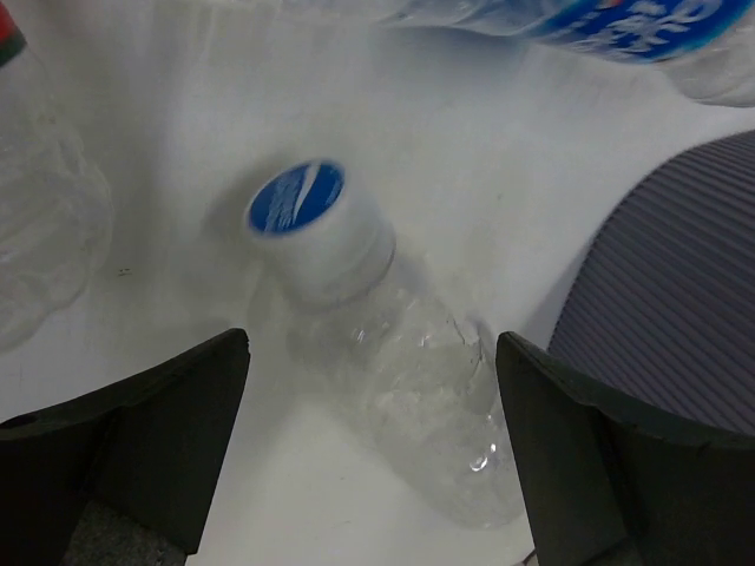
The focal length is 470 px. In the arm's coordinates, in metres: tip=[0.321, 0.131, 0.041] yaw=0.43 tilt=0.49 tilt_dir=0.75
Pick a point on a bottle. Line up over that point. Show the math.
Bottle: at (56, 212)
Spot straight below the gripper: (335, 283)
Gap right in the picture ≈ -0.071 m
Gap up in the picture ≈ 0.050 m
Picture right, in the arm's axes = (cos(yaw), sin(yaw)) = (cos(0.43), sin(0.43)) = (0.909, 0.417)
Picture up, in the arm's axes = (-sin(yaw), cos(yaw)) = (-0.417, 0.909)
Move = gap right · picture right + gap up · picture up = -0.071 · (0.909, 0.417) + 0.050 · (-0.417, 0.909) = (-0.085, 0.016) m
Goal = tip + move = (0.321, 0.131) + (-0.085, 0.016) = (0.236, 0.147) m
Length of the move = √((-0.085)² + 0.016²) = 0.086 m
Lined up before moving (within 0.02 m)? 0.086 ≥ 0.02, so no
